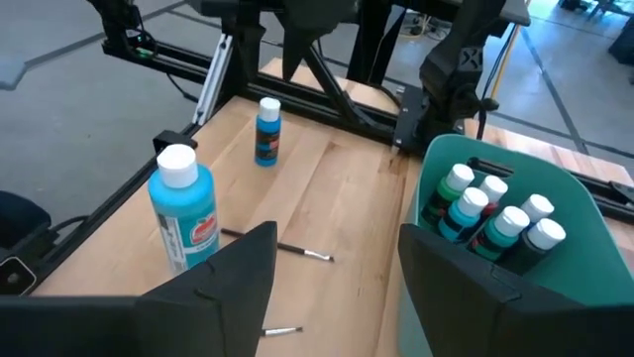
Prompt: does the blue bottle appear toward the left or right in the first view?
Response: left

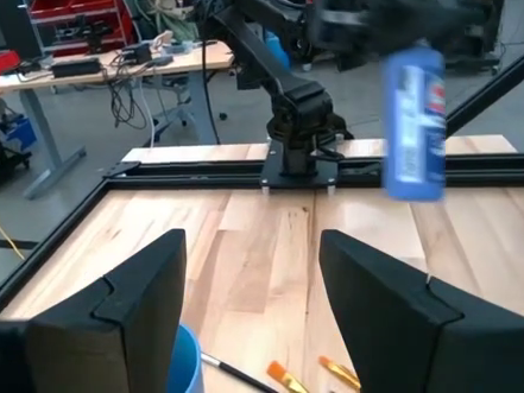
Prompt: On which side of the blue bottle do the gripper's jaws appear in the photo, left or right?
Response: left

